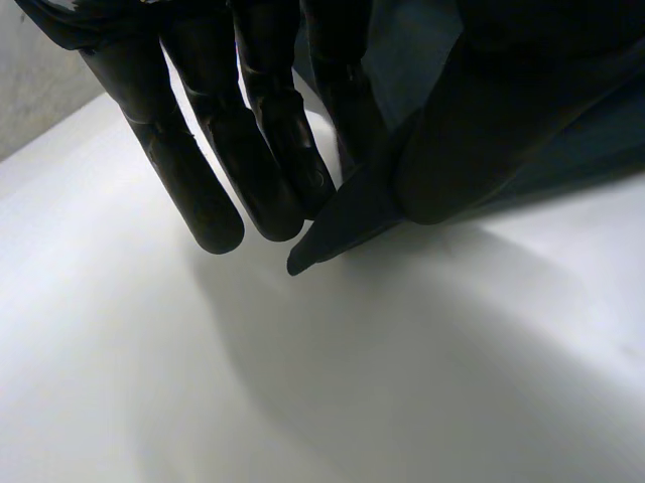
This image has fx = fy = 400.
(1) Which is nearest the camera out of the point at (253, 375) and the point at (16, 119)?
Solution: Pretty sure it's the point at (253, 375).
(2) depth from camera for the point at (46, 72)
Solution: About 45.5 cm.
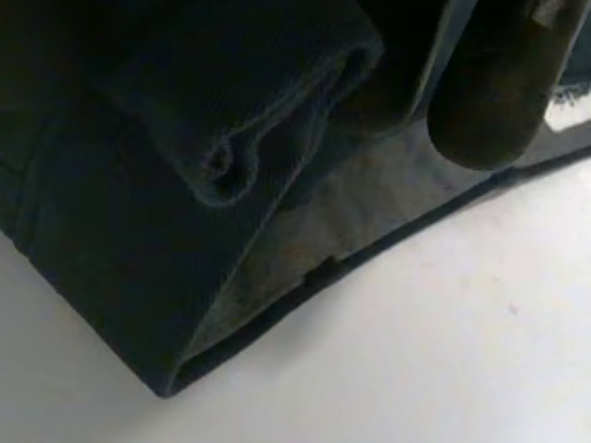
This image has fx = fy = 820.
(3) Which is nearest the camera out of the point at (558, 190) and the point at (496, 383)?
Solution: Pretty sure it's the point at (496, 383).
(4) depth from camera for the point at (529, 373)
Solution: About 20.5 cm.
